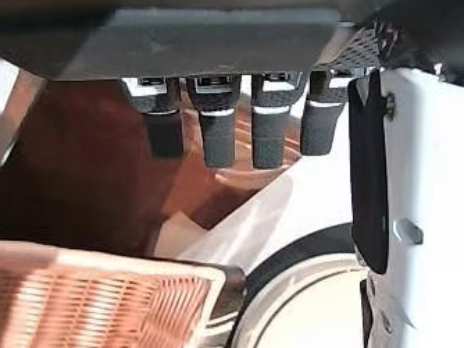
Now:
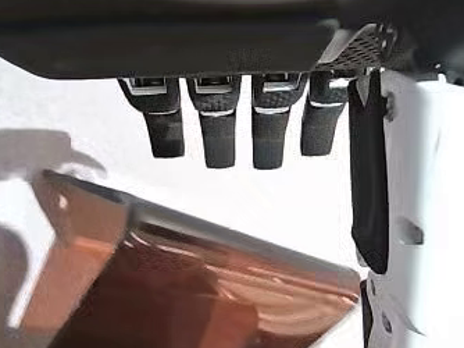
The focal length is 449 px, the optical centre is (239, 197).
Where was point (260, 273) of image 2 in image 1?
hidden
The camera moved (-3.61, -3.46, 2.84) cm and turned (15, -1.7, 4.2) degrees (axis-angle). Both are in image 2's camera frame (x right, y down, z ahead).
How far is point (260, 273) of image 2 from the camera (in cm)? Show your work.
In image 1: hidden, so can't triangulate
Depth: about 39.4 cm
